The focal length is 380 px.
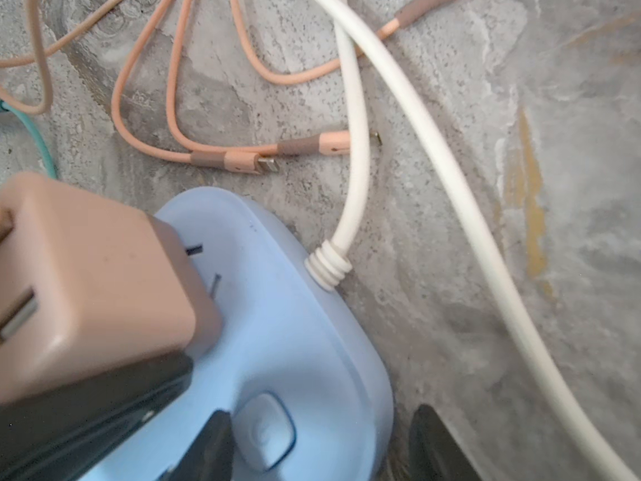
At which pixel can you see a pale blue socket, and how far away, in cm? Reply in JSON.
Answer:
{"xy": [295, 341], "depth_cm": 9.9}

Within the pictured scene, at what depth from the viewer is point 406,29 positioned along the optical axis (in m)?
0.133

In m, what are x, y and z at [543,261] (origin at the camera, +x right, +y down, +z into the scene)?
(0.063, 0.005, 0.109)

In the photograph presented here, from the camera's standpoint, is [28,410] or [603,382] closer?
[28,410]

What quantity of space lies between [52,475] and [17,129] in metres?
0.205

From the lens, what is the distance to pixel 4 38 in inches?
8.82

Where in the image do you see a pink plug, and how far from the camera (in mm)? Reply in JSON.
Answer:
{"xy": [80, 288], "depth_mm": 66}

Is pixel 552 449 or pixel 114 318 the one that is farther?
pixel 552 449

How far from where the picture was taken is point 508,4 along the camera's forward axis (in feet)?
0.400

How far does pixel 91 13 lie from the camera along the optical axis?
0.649 feet

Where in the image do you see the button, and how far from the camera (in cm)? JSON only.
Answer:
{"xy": [266, 430], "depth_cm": 9.7}

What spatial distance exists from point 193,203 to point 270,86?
6.2cm

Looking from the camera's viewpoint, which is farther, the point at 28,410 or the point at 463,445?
the point at 463,445

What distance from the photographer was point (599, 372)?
102 millimetres

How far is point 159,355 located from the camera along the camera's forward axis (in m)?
0.083

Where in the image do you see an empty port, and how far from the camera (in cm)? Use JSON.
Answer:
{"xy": [15, 320], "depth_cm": 6.6}

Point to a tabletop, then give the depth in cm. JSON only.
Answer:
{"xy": [616, 236], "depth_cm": 10.4}

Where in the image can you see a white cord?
[356,118]

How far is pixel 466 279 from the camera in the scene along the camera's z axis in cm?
11.5

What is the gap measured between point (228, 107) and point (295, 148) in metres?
0.042

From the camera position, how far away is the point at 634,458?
0.319ft

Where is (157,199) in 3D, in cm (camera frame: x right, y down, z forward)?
(-7.1, -1.7, 16.2)

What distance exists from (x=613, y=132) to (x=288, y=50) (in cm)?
11.4
